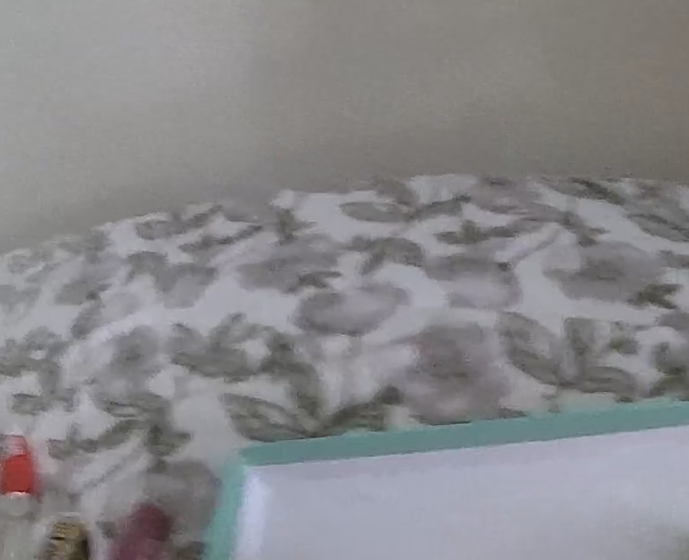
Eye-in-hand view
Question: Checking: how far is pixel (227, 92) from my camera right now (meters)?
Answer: Estimated at 0.471 m.

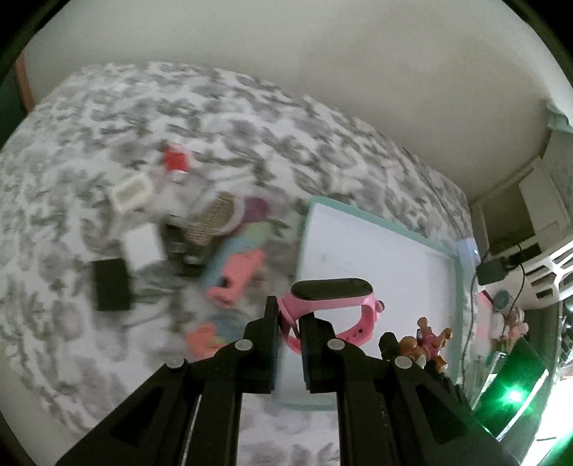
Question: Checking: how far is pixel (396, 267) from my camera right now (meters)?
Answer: Estimated at 0.289 m.

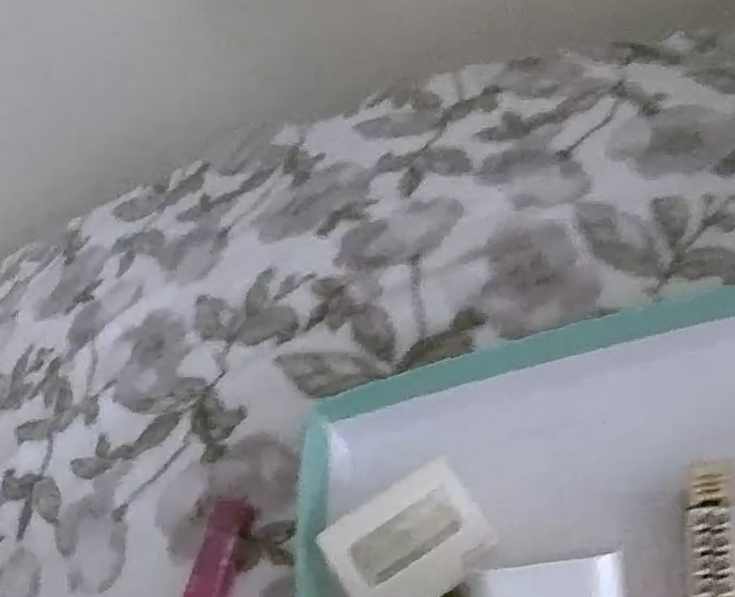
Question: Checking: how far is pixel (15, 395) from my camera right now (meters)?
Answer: Estimated at 0.419 m.

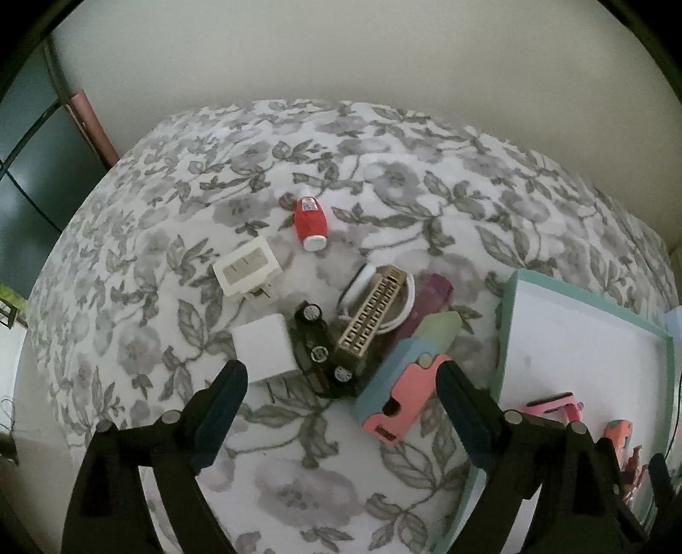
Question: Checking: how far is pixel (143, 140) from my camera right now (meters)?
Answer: Estimated at 0.475 m.

